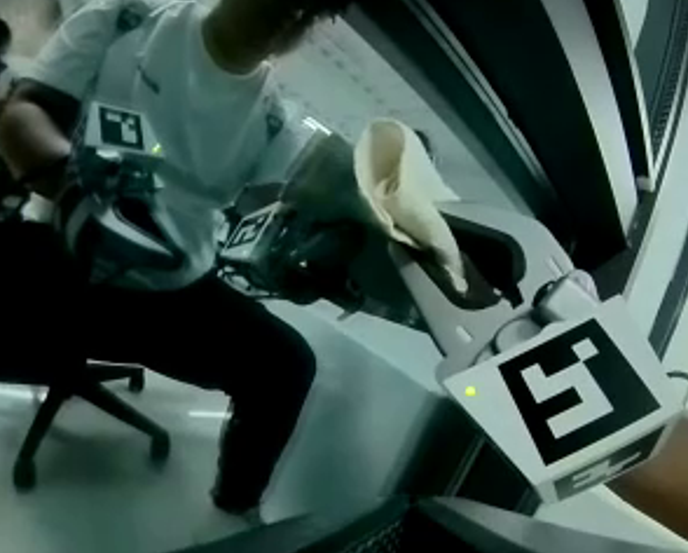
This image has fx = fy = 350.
**Question:** Point to any cloth, then give the depth in cm.
**Answer:** 398,186, 18.9 cm

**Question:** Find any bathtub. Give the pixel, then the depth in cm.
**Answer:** I can't find the bathtub in this picture.

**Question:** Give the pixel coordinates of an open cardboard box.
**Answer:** This photo doesn't show any open cardboard box.

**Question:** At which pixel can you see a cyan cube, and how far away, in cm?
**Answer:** I can't answer that: there isn't a cyan cube in the photo.

